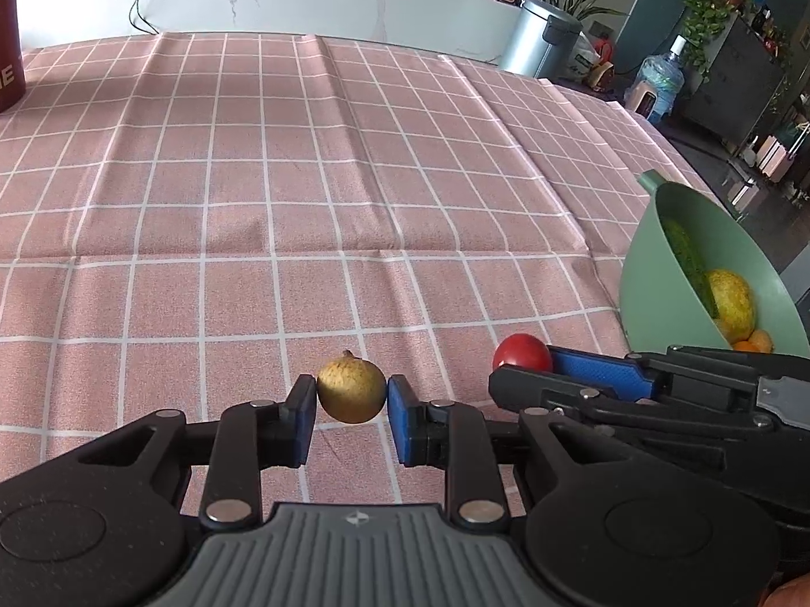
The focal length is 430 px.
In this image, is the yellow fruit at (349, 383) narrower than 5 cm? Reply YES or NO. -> YES
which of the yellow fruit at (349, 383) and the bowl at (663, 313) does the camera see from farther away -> The bowl
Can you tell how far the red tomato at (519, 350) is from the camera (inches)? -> 6.9 in
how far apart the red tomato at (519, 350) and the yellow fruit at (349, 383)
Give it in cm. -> 7.8 cm
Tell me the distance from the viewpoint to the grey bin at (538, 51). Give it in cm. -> 135.7 cm
